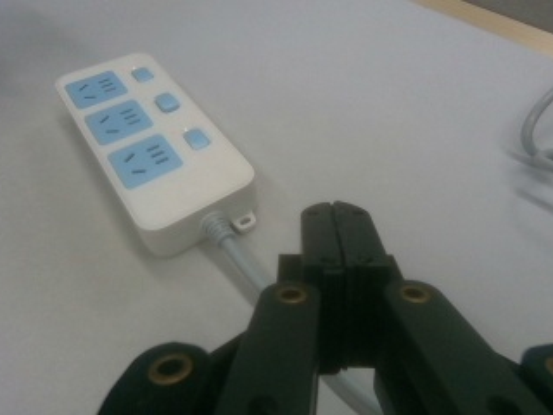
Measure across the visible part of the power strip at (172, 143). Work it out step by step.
Real span ≈ 7.1 cm
Edges: (110, 179), (212, 121)
Apparent span = √((212 − 110)² + (179 − 121)²) = 117 px
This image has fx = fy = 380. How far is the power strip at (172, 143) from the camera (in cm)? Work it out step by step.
Distance from the camera = focal length × real span ÷ apparent span = 380 × 7.1 ÷ 117 = 23.1 cm
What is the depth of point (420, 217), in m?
0.238
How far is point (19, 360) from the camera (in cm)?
17.8
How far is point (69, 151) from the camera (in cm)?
26.2
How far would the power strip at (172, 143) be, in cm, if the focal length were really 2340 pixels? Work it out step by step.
Distance from the camera = focal length × real span ÷ apparent span = 2340 × 7.1 ÷ 117 = 142.0 cm
